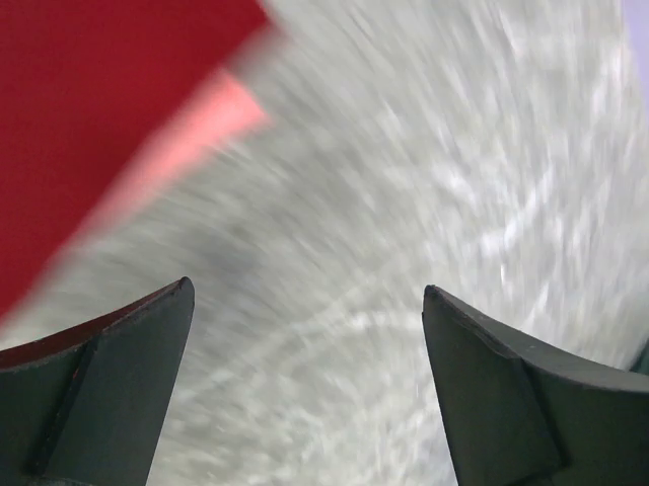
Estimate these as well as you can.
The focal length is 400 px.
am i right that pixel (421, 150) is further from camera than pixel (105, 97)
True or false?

True

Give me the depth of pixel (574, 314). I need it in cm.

53.1 centimetres

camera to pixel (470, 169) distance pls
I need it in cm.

38.1 centimetres

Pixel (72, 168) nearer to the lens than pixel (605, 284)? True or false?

True

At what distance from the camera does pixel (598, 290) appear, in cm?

54.6 centimetres

